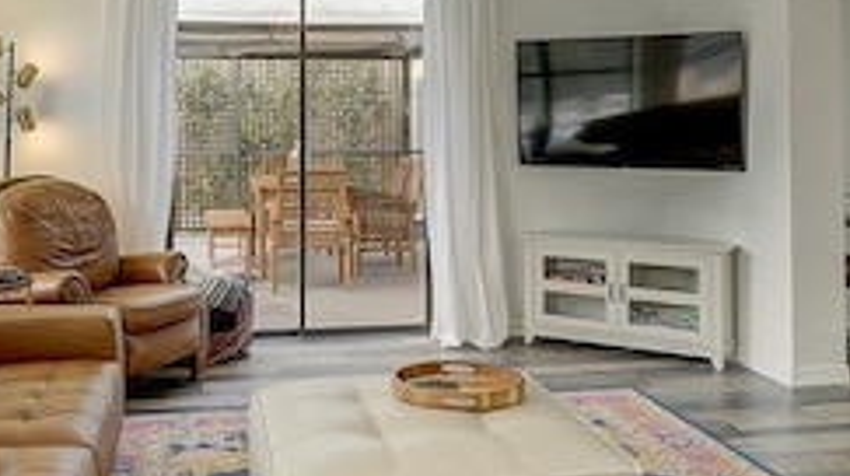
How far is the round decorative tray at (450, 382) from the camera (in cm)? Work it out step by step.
Endpoints: (391, 381), (526, 390)
Actual span ~ 40.3 cm
Span in pixels = sqrt((526 - 391)**2 + (390 - 381)**2) = 135 px
Focal length ~ 960 px
Depth = focal length * actual span / span in pixels = 960 * 40.3 / 135 = 286.6 cm
